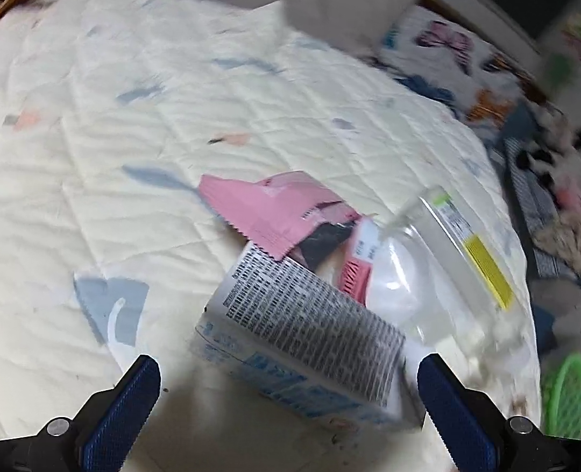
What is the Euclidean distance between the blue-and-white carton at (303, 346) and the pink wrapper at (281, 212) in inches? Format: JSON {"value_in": 2.2}
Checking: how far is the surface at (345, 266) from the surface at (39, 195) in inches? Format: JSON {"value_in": 7.9}
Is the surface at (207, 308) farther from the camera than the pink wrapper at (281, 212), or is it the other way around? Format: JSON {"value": "pink wrapper at (281, 212)"}
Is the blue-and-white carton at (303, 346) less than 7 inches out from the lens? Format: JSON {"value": true}
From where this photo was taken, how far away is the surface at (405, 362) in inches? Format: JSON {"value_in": 5.3}
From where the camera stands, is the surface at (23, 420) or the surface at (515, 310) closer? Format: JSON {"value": "surface at (23, 420)"}
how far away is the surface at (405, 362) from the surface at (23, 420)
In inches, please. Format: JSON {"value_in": 7.5}
